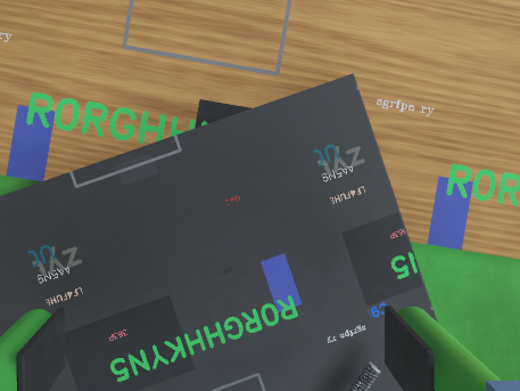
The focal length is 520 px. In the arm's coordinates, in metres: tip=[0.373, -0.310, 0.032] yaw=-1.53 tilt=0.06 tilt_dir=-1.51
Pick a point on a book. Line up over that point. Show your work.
Book: pixel (213, 270)
Going straight down, the gripper lands at: (220, 310)
Error right in the picture ≈ -0.002 m
Error up in the picture ≈ 0.013 m
Picture right, in the arm's axes = (cos(yaw), sin(yaw)) = (cos(-1.53), sin(-1.53)) = (0.041, -0.999)
Picture up, in the arm's axes = (-sin(yaw), cos(yaw)) = (0.999, 0.041)
Move = error right · picture right + error up · picture up = -0.002 · (0.041, -0.999) + 0.013 · (0.999, 0.041) = (0.013, 0.003) m
New position = tip + move = (0.373, -0.310) + (0.013, 0.003) = (0.386, -0.307) m
Length of the move = √(0.013² + 0.003²) = 0.013 m
Lined up to begin with (within 0.02 m)? 0.013 < 0.02, so yes
